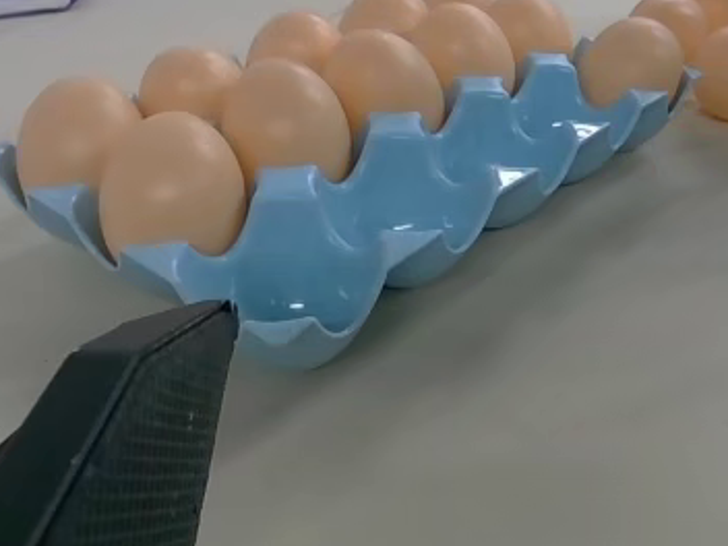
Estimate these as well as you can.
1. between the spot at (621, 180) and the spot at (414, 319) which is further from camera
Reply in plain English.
Of the spot at (621, 180) and the spot at (414, 319), the camera is farther from the spot at (621, 180).
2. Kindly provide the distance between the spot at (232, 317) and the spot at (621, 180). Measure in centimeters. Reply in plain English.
Between the spot at (232, 317) and the spot at (621, 180), the distance is 23.9 cm.
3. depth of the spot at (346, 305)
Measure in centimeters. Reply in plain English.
The range from the camera to the spot at (346, 305) is 21.6 cm.
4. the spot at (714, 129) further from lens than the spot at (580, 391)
yes
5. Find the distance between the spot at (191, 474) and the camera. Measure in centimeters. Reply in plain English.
The spot at (191, 474) appears at a camera distance of 8.9 cm.
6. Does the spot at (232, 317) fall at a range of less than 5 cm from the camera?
no
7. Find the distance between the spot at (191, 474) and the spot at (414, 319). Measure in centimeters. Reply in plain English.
Measured point to point, the spot at (191, 474) and the spot at (414, 319) are 15.6 cm apart.
